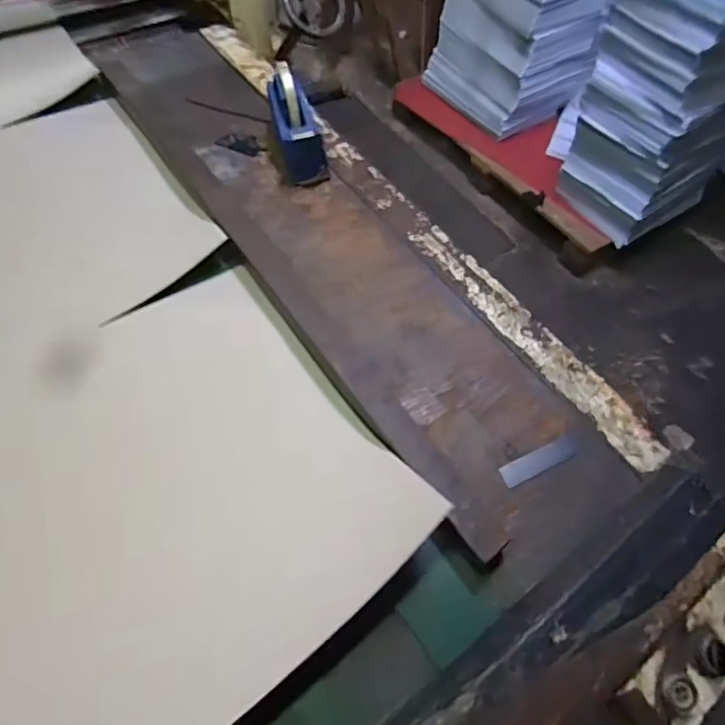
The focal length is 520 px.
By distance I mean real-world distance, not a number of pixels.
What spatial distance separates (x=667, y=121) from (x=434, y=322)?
1.15 meters

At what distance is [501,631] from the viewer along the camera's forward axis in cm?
46.7

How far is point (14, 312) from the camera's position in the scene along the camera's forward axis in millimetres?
666

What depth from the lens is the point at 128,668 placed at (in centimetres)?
65.0

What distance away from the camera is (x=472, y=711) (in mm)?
437

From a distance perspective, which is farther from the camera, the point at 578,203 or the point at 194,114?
the point at 578,203

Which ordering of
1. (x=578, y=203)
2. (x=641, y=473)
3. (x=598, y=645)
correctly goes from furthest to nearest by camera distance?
(x=578, y=203) → (x=641, y=473) → (x=598, y=645)

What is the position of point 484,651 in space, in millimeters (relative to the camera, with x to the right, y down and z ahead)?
(107, 247, 460)

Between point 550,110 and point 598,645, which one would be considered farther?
point 550,110

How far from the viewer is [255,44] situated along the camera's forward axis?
1.06 meters

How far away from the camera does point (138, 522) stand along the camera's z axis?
713 mm

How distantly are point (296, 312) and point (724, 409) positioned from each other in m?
1.45

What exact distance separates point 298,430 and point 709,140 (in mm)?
1563

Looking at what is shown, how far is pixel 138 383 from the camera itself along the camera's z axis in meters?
0.73

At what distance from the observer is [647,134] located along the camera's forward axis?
4.536 feet

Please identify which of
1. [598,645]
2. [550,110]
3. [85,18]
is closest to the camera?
[598,645]

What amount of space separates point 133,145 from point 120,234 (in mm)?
177

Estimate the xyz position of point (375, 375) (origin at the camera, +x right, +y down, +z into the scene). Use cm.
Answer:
(1.7, 1.3, 59.4)

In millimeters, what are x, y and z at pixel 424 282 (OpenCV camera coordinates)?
(86, -109, 693)

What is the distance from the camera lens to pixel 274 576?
0.74 metres

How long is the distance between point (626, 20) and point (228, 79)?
3.550 ft

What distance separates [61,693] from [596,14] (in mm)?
2185

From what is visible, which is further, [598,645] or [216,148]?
[216,148]
